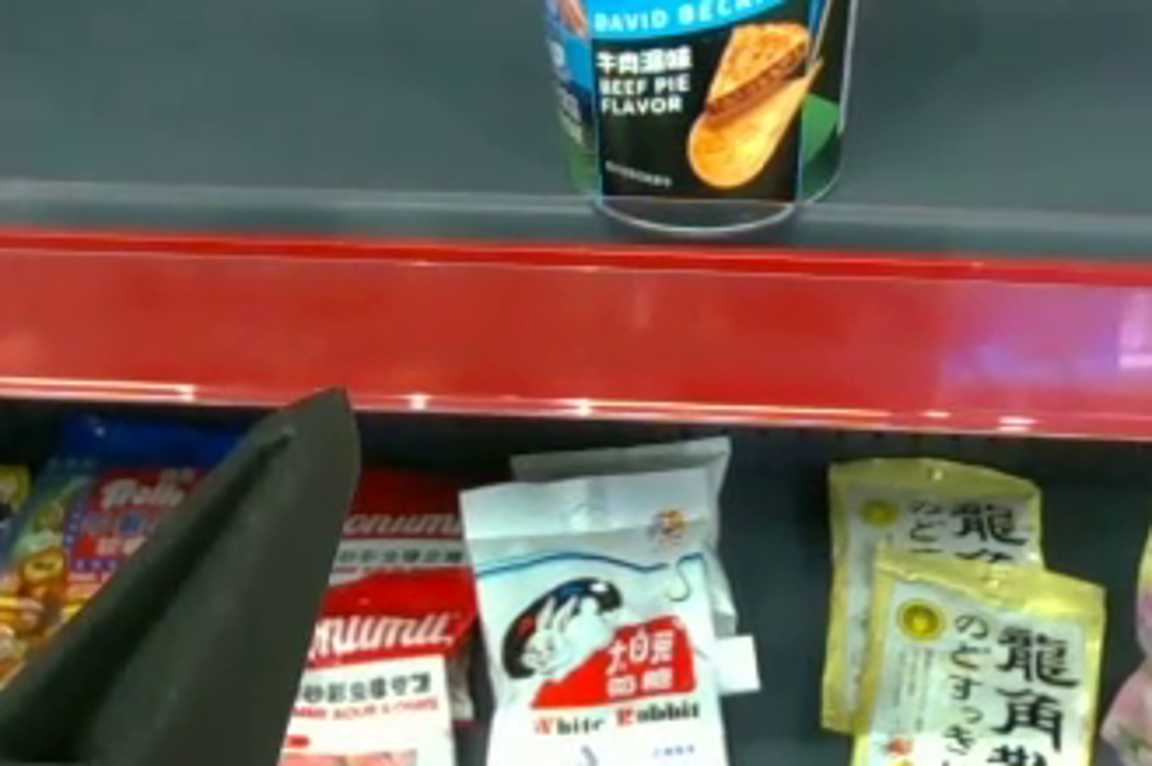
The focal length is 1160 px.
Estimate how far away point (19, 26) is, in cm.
33.1
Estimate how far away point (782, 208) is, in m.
0.253
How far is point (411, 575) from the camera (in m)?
0.662
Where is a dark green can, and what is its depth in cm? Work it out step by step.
Position in the image: (691, 33)
Edge pixels: (547, 38), (852, 38)
Apparent size = 852 - 547 = 305 px
Real size ≈ 6.2 cm
Depth = focal length × real size / apparent size = 1160 × 6.2 / 305 = 23.6 cm
